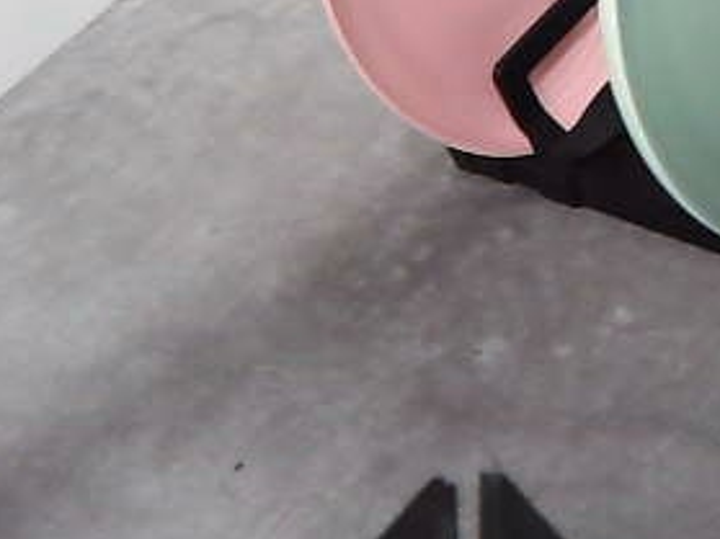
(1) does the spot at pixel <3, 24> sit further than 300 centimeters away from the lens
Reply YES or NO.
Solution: NO
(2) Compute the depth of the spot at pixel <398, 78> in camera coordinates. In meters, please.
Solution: 0.543 meters
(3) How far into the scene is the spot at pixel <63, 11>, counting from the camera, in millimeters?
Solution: 1670 millimeters
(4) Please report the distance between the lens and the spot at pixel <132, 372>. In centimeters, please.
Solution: 62.6 centimeters
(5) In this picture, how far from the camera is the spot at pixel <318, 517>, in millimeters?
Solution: 502 millimeters
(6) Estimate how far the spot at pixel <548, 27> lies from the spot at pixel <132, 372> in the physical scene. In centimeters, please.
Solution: 28.0 centimeters
